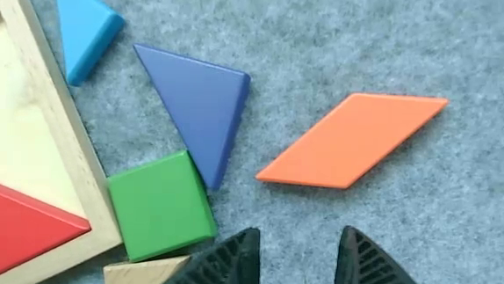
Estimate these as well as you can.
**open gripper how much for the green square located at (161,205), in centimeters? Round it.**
4 centimeters

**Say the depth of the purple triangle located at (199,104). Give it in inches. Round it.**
6 inches.

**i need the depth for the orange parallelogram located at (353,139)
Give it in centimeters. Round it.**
15 centimeters.

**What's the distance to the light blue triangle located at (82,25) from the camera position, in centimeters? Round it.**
16 centimeters.

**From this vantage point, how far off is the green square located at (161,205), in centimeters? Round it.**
I'd say 16 centimeters.

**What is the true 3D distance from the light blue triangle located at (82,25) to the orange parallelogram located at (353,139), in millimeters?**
Just about 119 millimeters.

